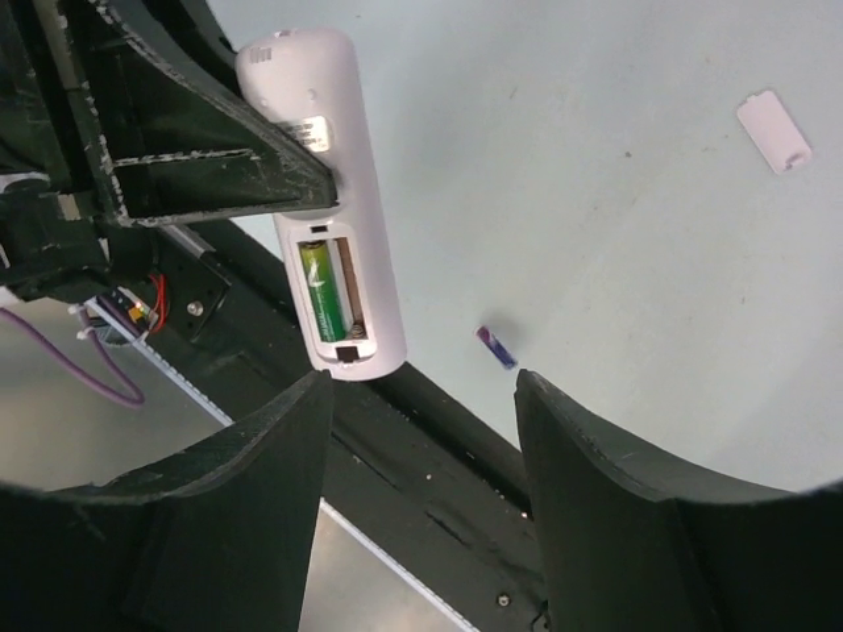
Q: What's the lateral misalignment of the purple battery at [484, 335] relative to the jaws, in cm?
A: Right 5.0 centimeters
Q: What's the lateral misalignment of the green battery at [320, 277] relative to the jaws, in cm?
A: Left 4.4 centimeters
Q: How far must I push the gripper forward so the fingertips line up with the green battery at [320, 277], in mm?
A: 70 millimeters
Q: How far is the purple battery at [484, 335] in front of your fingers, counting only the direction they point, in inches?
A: 7.4 inches
